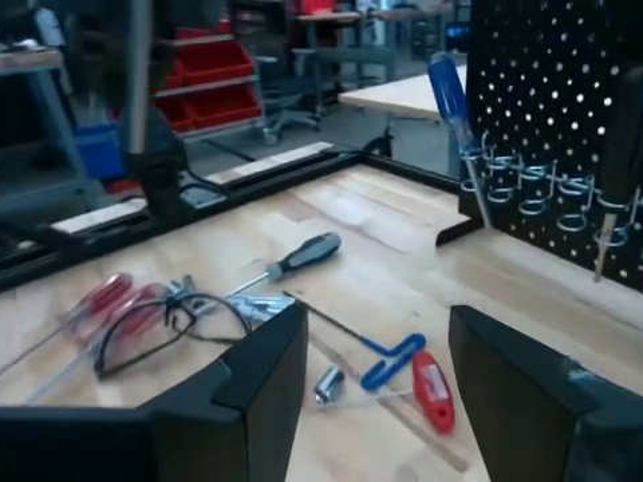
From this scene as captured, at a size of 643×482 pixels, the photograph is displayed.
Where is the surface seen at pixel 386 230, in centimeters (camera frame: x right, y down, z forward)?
(9.0, -1.4, 59.3)

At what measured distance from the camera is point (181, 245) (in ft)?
2.025

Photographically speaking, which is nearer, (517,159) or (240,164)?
(517,159)

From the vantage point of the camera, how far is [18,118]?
10.091 ft

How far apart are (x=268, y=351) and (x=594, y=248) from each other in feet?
1.386

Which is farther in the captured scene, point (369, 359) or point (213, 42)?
point (213, 42)

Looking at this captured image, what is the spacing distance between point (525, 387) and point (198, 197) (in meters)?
0.679

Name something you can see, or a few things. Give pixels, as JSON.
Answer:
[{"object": "black looped cable", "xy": [177, 328]}]

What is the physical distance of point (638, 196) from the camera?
0.348m

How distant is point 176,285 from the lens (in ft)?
1.665

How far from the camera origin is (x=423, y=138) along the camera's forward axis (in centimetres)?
356.0

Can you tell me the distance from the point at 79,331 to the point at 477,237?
474 millimetres

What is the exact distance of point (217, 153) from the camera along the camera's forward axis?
369.9cm

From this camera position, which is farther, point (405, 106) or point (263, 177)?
point (405, 106)

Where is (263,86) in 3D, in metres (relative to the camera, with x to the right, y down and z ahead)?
(-0.548, -1.462, 4.121)

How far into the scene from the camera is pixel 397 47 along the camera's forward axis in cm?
389.0

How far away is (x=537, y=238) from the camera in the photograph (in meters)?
0.459

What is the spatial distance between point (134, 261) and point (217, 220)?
14.0cm
